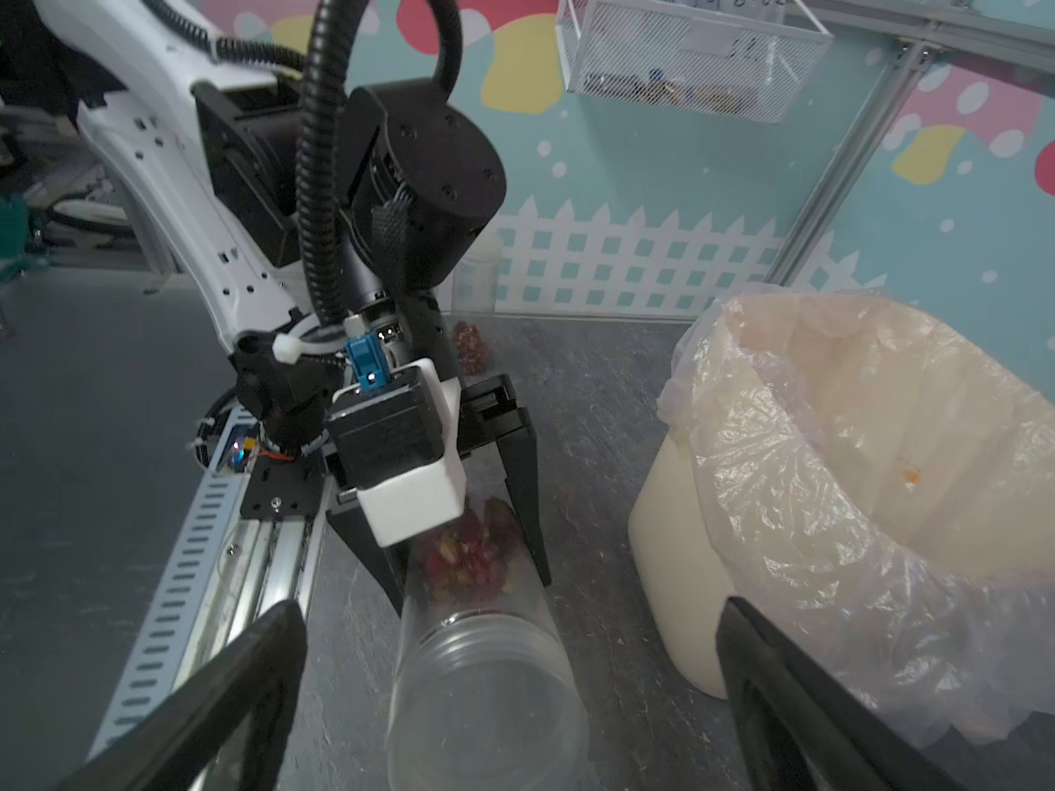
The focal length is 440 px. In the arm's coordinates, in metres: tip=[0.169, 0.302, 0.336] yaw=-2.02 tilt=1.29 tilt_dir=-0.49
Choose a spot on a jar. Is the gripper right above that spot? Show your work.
Jar: at (486, 672)
Where the gripper would land: (483, 716)
Gap right in the picture ≈ -0.001 m
Gap up in the picture ≈ 0.009 m
Picture right, in the arm's axes = (cos(yaw), sin(yaw)) = (cos(-2.02), sin(-2.02)) = (-0.434, -0.901)
Picture up, in the arm's axes = (-sin(yaw), cos(yaw)) = (0.901, -0.434)
Move = gap right × picture right + gap up × picture up = -0.001 × (-0.434, -0.901) + 0.009 × (0.901, -0.434) = (0.009, -0.003) m
Goal = tip + move = (0.169, 0.302) + (0.009, -0.003) = (0.178, 0.299) m
Length of the move = √(0.009² + (-0.003)²) = 0.009 m
Lined up (within 0.02 m)? 0.009 < 0.02, so yes
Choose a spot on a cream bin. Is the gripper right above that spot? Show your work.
Cream bin: at (678, 547)
Where the gripper would land: (483, 716)
Gap right in the picture ≈ 0.166 m
Gap up in the picture ≈ 0.146 m
Picture right, in the arm's axes = (cos(yaw), sin(yaw)) = (cos(-2.02), sin(-2.02)) = (-0.434, -0.901)
Picture up, in the arm's axes = (-sin(yaw), cos(yaw)) = (0.901, -0.434)
Move = gap right × picture right + gap up × picture up = 0.166 × (-0.434, -0.901) + 0.146 × (0.901, -0.434) = (0.060, -0.213) m
Goal = tip + move = (0.169, 0.302) + (0.060, -0.213) = (0.229, 0.089) m
Length of the move = √(0.060² + (-0.213)²) = 0.221 m
Lined up (within 0.02 m)? 0.221 ≥ 0.02, so no
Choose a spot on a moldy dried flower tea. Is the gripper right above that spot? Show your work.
Moldy dried flower tea: at (473, 547)
Where the gripper would land: (483, 716)
Gap right in the picture ≈ -0.005 m
Gap up in the picture ≈ 0.064 m
Picture right, in the arm's axes = (cos(yaw), sin(yaw)) = (cos(-2.02), sin(-2.02)) = (-0.434, -0.901)
Picture up, in the arm's axes = (-sin(yaw), cos(yaw)) = (0.901, -0.434)
Move = gap right × picture right + gap up × picture up = -0.005 × (-0.434, -0.901) + 0.064 × (0.901, -0.434) = (0.060, -0.023) m
Goal = tip + move = (0.169, 0.302) + (0.060, -0.023) = (0.229, 0.279) m
Length of the move = √(0.060² + (-0.023)²) = 0.064 m
Lined up (within 0.02 m)? 0.064 ≥ 0.02, so no
